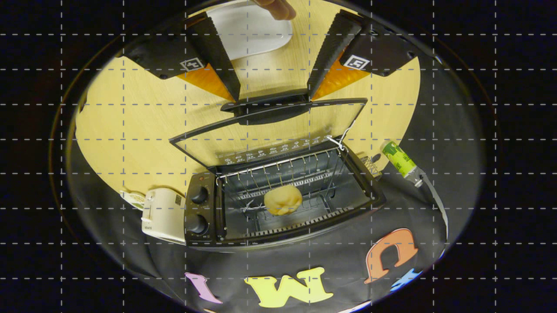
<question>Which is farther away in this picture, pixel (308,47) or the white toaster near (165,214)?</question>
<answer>white toaster near (165,214)</answer>
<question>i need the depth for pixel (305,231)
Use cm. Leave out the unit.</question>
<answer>15.3</answer>
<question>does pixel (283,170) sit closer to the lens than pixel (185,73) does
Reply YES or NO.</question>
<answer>NO</answer>
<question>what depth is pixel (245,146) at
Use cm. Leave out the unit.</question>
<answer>26.3</answer>
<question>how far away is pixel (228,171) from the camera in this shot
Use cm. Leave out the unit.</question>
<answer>26.1</answer>
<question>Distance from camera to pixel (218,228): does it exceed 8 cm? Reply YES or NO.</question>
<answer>YES</answer>
